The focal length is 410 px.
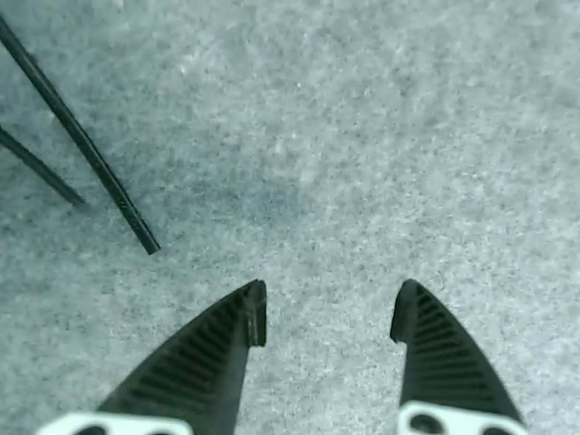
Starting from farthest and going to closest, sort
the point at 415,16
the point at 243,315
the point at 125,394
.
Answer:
1. the point at 415,16
2. the point at 243,315
3. the point at 125,394

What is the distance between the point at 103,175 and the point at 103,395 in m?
0.09

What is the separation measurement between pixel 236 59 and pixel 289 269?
0.08 metres

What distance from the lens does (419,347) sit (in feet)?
0.32

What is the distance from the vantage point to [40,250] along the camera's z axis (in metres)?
0.16

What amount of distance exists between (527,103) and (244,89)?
0.11 m

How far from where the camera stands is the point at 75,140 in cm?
15.5

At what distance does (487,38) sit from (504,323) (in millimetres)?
115

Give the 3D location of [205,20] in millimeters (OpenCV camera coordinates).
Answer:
(-36, -74, 152)

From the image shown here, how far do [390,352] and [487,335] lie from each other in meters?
0.04

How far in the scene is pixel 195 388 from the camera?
0.284ft

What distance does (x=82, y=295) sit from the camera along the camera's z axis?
6.56 inches

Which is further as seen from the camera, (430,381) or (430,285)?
(430,285)

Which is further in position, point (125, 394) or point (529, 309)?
point (529, 309)

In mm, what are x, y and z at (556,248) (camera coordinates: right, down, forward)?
(106, 12, 169)

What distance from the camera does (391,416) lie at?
178 mm

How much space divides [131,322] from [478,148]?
15.7cm

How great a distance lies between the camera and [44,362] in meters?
0.17

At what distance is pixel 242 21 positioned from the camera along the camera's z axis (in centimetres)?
15.3

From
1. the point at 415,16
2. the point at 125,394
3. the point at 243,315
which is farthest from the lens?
the point at 415,16

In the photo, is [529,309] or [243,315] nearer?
[243,315]

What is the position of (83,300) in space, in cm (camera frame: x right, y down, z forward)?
(-8.8, 3.3, 16.7)

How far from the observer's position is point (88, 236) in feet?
0.53
